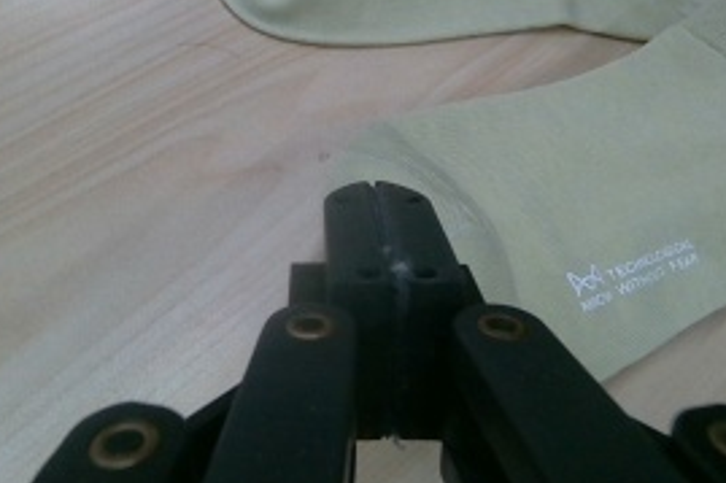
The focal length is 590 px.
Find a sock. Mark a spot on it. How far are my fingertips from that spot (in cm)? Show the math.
Where the fingertips would meet: pixel (369, 228), depth ≈ 11.2 cm
Sock: pixel (646, 187), depth ≈ 17.5 cm
Ahead = object depth - fingertip depth = 17.5 - 11.2 = 6.3 cm
Right of the fingertips ≈ 9.0 cm
Down from the fingertips ≈ -0.8 cm
Distance = sqrt(ahead^2 + right^2 + down^2) = sqrt(6.3^2 + 9.0^2 + (-0.8)^2) = 11.0 cm
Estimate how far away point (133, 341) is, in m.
0.152
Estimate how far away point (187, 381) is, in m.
0.149
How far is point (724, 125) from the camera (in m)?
0.191
